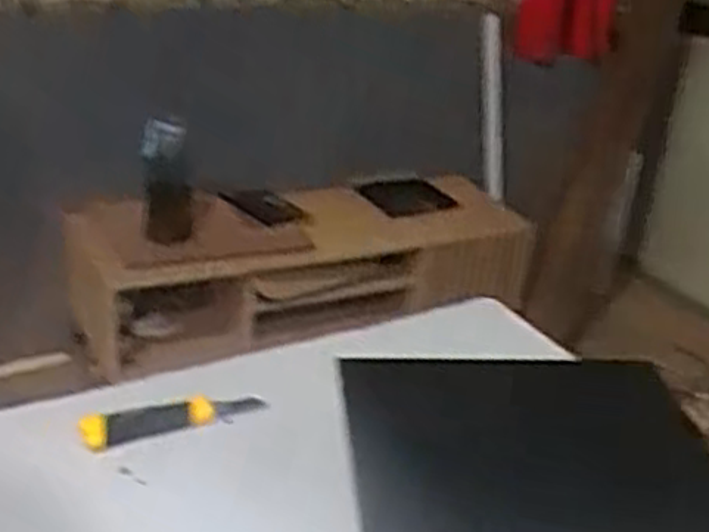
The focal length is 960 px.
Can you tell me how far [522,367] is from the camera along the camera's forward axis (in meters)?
1.088

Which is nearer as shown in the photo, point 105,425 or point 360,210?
point 105,425

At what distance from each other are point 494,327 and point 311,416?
0.279 m

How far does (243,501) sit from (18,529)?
21.8cm

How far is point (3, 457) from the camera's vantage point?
0.951 m

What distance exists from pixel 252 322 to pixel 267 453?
1486 millimetres

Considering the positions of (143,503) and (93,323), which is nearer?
(143,503)

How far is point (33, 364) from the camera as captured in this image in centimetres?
236.7

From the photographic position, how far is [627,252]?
2.672 metres

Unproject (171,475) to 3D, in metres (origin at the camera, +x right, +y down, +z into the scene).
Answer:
(-0.174, 0.200, 0.922)

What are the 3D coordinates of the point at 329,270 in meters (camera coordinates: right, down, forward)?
(-0.064, 0.012, 2.488)

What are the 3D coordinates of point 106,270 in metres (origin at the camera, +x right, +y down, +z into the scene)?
(-0.596, 0.011, 2.358)

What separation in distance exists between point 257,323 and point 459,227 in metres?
0.566

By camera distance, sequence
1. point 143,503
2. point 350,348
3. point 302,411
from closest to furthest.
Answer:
1. point 143,503
2. point 302,411
3. point 350,348

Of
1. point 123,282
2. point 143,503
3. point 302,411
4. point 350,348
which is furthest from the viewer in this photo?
point 123,282

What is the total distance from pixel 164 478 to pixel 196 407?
3.37 inches

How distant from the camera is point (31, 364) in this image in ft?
7.746

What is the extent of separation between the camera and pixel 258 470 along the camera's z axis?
93.6 centimetres

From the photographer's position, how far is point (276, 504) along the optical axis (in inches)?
35.77

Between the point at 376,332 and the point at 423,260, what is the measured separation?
125.2 cm

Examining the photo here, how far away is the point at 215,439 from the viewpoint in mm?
970

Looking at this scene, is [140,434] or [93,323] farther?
[93,323]

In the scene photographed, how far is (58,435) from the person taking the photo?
951 mm
